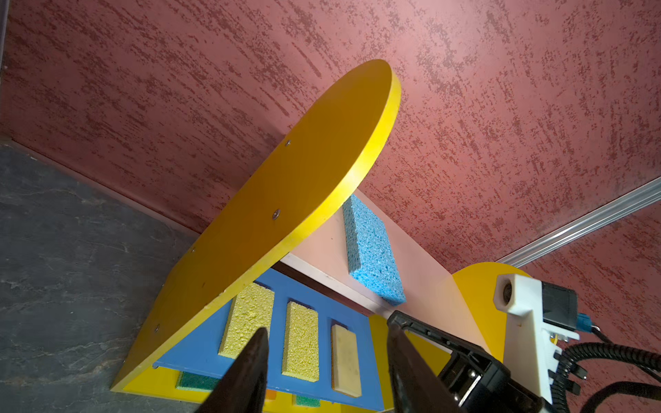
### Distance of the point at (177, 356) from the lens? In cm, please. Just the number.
31.1

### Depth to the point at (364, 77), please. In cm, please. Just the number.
21.1

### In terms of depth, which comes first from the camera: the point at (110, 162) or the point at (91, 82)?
point at (91, 82)

